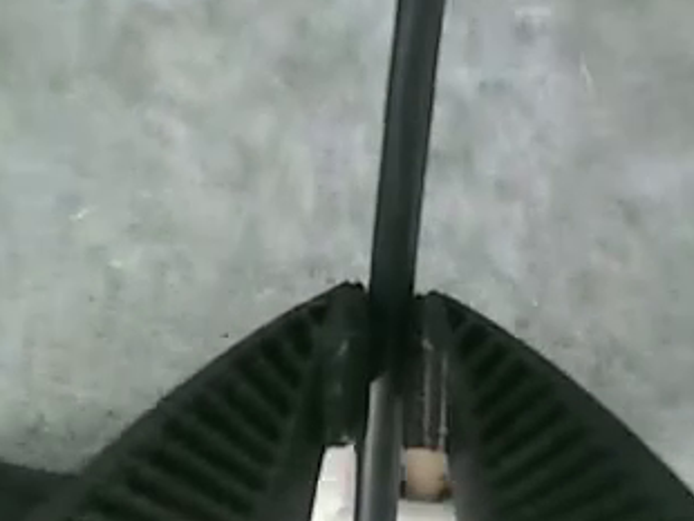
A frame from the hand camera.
Which is closer to the camera if you compare the spot at pixel (641, 124) and the spot at pixel (547, 448)? Answer: the spot at pixel (547, 448)
In terms of distance from the camera, by what margin does the spot at pixel (307, 10) exceed the spot at pixel (524, 383)? Answer: 4.8cm
Give me the depth of the spot at pixel (529, 92). Answer: 16.5cm
Estimate how far from the lens the spot at pixel (471, 202) is. Answer: 18.5cm
How far away does the spot at pixel (218, 115) sit from the point where this was shot? Answer: 17.7cm
